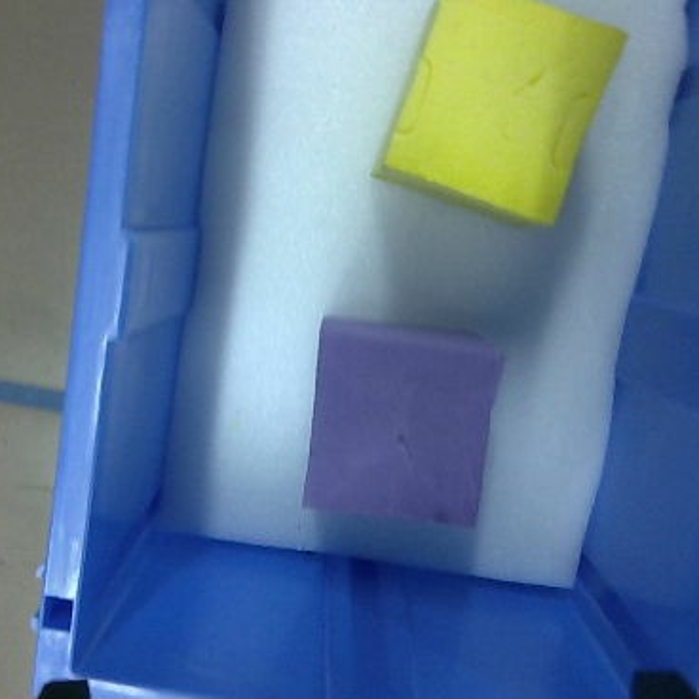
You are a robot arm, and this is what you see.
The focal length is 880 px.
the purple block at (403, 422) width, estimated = 5.8 cm
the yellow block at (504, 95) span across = 5.7 cm
